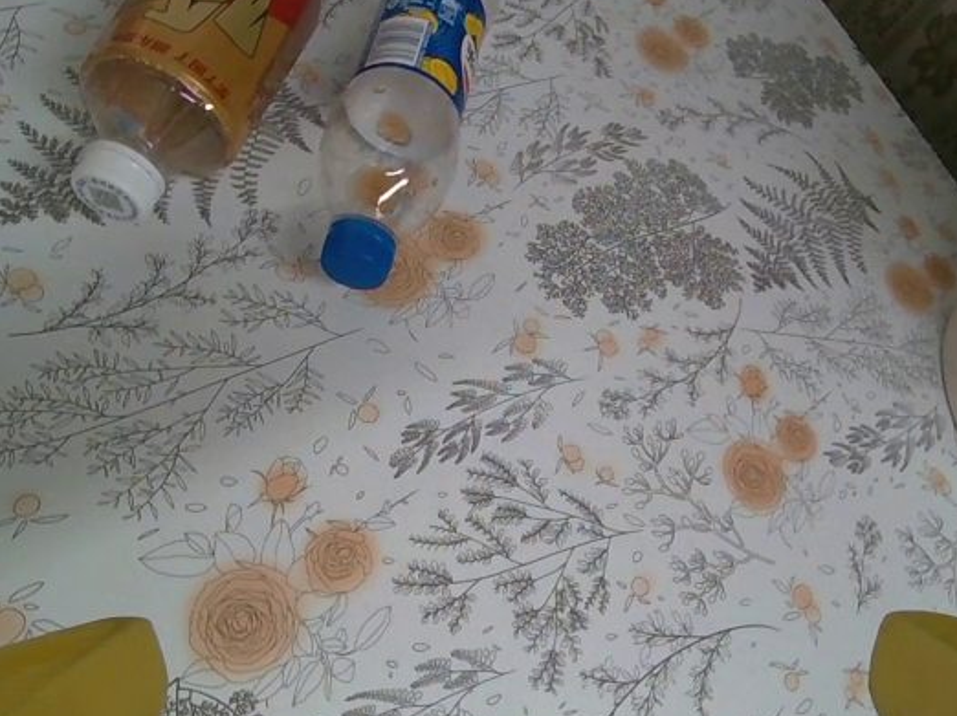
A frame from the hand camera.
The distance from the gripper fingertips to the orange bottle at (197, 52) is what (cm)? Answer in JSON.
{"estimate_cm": 28.2}
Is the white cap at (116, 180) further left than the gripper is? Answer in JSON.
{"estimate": true}
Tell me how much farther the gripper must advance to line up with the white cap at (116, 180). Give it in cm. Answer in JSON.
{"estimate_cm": 20.8}
